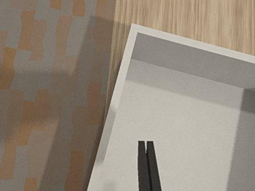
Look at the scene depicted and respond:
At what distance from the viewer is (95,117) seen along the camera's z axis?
26.2cm

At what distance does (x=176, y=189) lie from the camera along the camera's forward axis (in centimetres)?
25.7

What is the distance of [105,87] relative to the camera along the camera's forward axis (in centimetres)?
26.6

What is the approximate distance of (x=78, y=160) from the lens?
0.841 feet

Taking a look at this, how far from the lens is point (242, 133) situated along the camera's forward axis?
0.879 ft

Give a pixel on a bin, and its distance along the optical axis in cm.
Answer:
[206,129], 26.6 cm

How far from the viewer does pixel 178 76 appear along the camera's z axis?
270 millimetres

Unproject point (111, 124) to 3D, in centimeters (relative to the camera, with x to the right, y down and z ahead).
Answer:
(-1.1, 2.1, 18.2)

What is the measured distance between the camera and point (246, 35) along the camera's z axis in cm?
28.4

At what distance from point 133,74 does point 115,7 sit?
8.0cm

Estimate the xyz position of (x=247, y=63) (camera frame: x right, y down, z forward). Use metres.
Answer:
(0.094, -0.025, 0.199)

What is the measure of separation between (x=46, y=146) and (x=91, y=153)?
0.05 metres

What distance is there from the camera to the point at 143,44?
0.707ft
